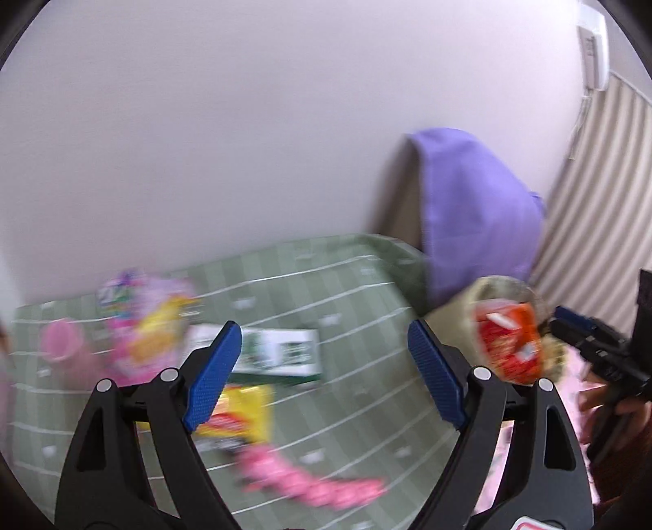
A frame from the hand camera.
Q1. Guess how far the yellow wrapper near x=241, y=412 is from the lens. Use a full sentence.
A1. The yellow wrapper near x=241, y=412 has a depth from the camera of 8.1 in.

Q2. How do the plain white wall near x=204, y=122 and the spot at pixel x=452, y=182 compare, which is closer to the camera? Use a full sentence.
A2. Weighing the plain white wall near x=204, y=122 against the spot at pixel x=452, y=182 for camera distance, the nearer is the plain white wall near x=204, y=122.

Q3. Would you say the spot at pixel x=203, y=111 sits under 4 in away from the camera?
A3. No.

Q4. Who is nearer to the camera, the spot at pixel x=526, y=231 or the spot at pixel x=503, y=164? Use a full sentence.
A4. When the spot at pixel x=526, y=231 and the spot at pixel x=503, y=164 are compared by distance to the camera, the closer is the spot at pixel x=503, y=164.

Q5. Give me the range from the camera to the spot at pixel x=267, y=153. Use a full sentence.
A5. The estimated depth of the spot at pixel x=267, y=153 from the camera is 9.8 in.

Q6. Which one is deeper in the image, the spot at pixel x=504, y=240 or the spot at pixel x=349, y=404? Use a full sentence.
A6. Of the spot at pixel x=349, y=404 and the spot at pixel x=504, y=240, the more distant from the viewpoint is the spot at pixel x=504, y=240.

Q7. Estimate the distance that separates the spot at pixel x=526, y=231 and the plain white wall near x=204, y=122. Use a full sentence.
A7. Measured point to point, the spot at pixel x=526, y=231 and the plain white wall near x=204, y=122 are 33.2 in apart.

